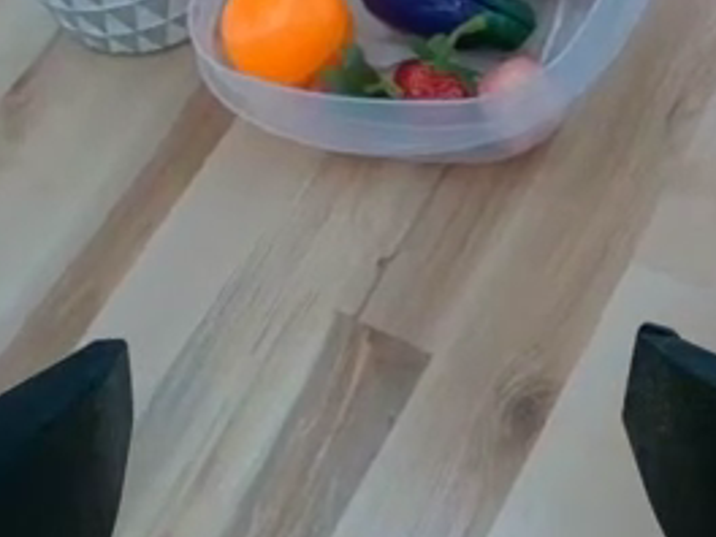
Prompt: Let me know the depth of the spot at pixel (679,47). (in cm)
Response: 34.2cm

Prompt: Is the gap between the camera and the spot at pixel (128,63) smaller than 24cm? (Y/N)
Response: N

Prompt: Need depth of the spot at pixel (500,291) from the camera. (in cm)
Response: 31.5cm

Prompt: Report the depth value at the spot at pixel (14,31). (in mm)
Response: 451mm

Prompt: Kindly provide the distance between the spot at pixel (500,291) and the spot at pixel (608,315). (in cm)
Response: 3.7cm

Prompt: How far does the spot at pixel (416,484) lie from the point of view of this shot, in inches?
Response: 11.5in

